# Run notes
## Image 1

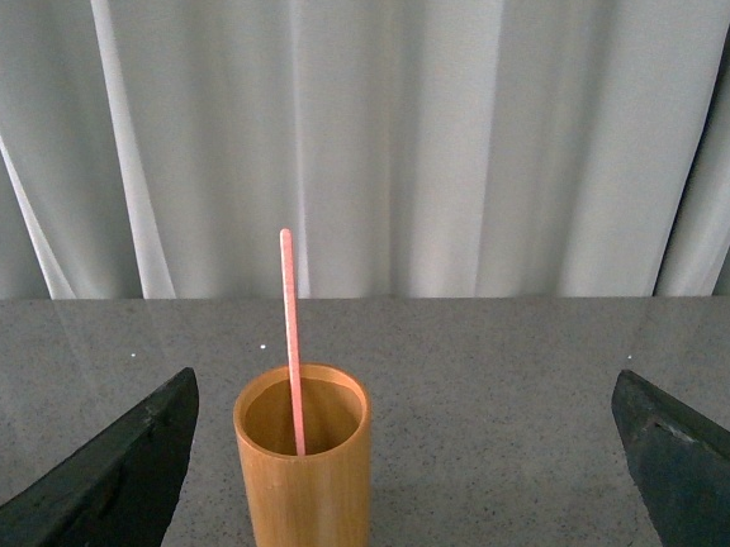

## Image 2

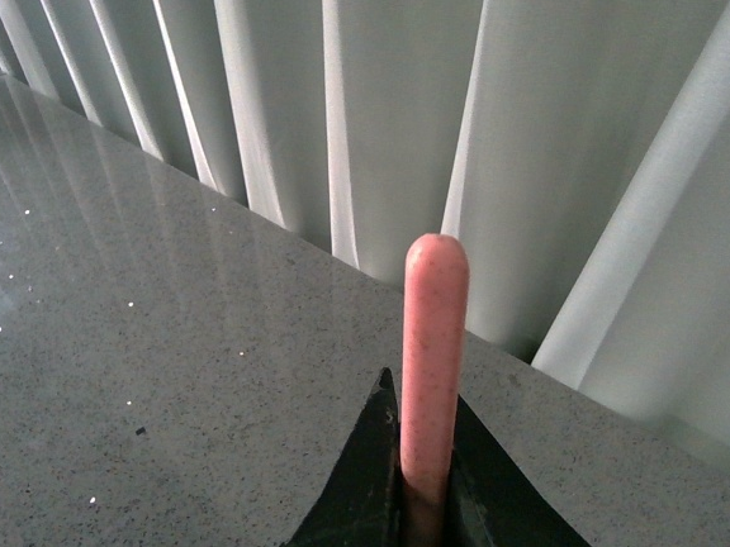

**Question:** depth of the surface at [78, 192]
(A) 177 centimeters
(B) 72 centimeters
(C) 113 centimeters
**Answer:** B

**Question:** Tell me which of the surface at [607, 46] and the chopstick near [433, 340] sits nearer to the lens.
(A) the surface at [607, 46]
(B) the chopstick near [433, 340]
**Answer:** B

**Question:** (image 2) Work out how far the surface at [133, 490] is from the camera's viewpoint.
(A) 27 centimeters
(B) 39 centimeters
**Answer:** B

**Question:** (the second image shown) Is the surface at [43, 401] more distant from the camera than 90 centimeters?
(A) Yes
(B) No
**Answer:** B

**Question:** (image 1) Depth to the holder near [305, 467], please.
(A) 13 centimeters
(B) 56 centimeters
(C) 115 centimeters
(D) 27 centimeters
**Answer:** D

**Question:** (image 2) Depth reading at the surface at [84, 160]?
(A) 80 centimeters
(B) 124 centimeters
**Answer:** A

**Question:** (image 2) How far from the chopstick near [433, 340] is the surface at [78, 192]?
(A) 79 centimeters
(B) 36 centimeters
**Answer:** A

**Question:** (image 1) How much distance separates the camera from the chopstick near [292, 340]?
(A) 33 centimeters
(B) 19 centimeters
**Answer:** A

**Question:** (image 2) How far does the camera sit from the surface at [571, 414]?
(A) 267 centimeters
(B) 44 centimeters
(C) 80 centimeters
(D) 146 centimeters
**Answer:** B

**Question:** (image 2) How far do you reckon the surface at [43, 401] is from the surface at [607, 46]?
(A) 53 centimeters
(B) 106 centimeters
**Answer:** A

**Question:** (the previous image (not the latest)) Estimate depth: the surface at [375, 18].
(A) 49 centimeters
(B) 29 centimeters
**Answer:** A

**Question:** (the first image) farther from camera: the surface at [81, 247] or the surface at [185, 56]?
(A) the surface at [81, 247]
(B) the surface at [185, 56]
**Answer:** A

